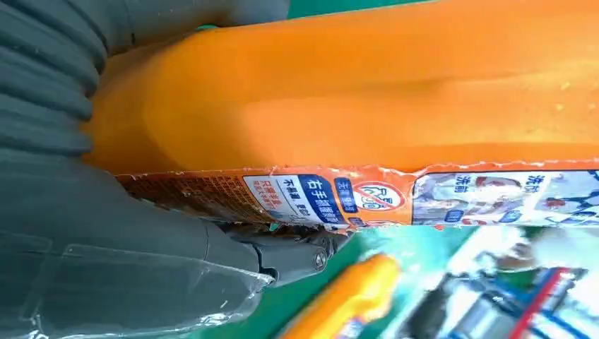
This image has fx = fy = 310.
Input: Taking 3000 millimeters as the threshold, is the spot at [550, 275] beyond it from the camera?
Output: No
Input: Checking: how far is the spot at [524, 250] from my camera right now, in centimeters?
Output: It's 69.8 centimeters away.
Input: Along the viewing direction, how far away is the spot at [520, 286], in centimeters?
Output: Somewhere near 211.9 centimeters.
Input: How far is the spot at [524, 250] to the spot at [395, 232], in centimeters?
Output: I get 43.2 centimeters.
